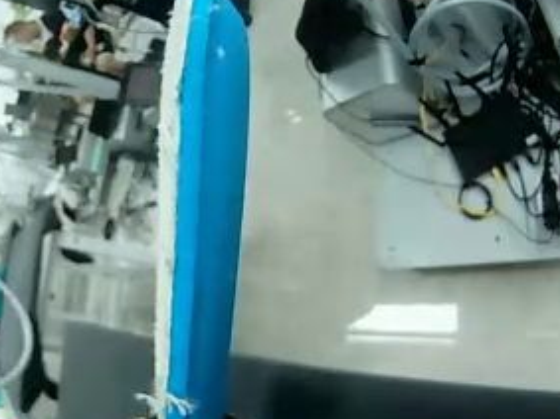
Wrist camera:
Is the insole @ (198, 236) more distant from the camera than 6 inches?
=> no
Is the surface at (297, 277) located more distant from the camera compared to the surface at (270, 72)?
=> no
Of the two, the surface at (56, 214) and the surface at (262, 388), which one is farther back?
=> Of the pair the surface at (56, 214) and the surface at (262, 388), the one farther out is the surface at (56, 214).
Distance from camera to the surface at (365, 82): does it exceed 77 inches?
=> no
